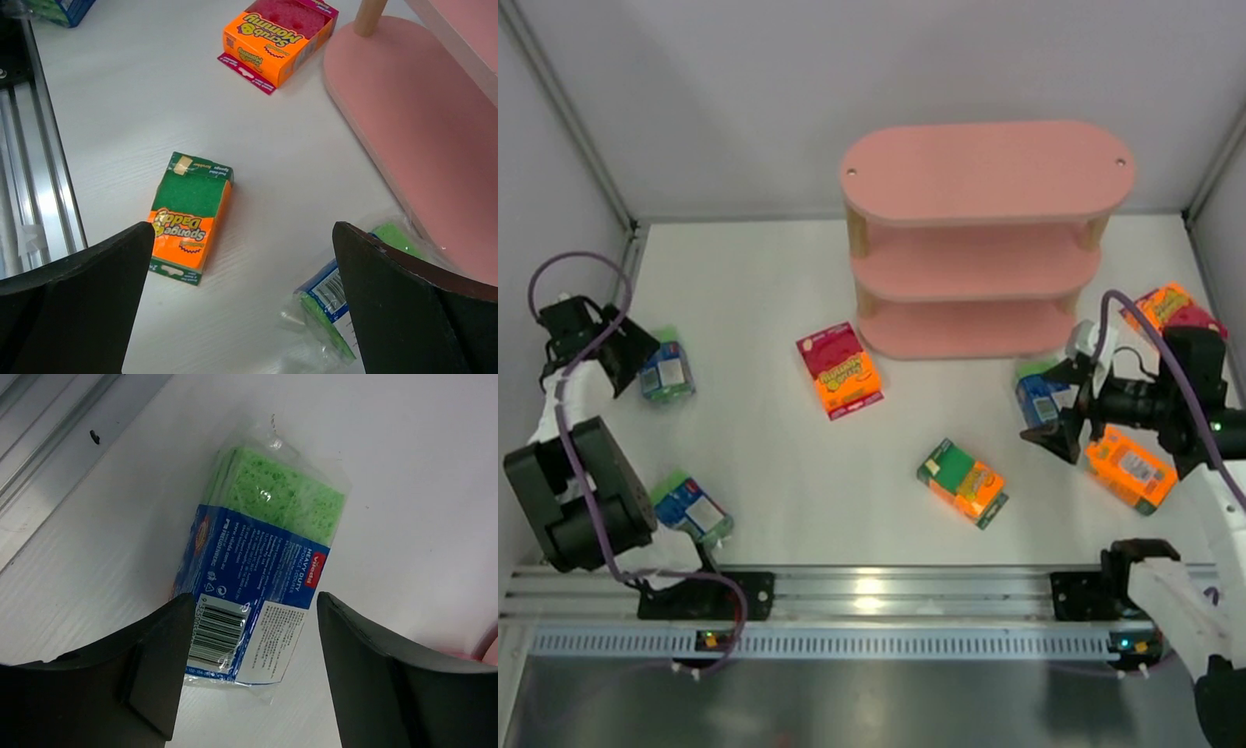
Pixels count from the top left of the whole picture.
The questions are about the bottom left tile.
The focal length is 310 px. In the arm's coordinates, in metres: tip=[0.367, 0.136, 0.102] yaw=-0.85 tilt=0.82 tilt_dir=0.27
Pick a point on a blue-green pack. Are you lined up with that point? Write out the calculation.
Blue-green pack: at (265, 554)
Where the gripper would land if it went straight down: (244, 594)
Error right in the image ≈ 0.012 m
Error up in the image ≈ 0.020 m
Image right, in the arm's axes = (cos(yaw), sin(yaw)) = (cos(-0.85), sin(-0.85)) = (0.660, -0.751)
Image up, in the arm's axes = (-sin(yaw), cos(yaw)) = (0.751, 0.660)
Move = error right × image right + error up × image up = 0.012 × (0.660, -0.751) + 0.020 × (0.751, 0.660) = (0.023, 0.004) m
New position = tip + move = (0.367, 0.136) + (0.023, 0.004) = (0.390, 0.140) m
Distance to move = √(0.023² + 0.004²) = 0.023 m
Lined up (within 0.02 m)? 0.023 ≥ 0.02, so no
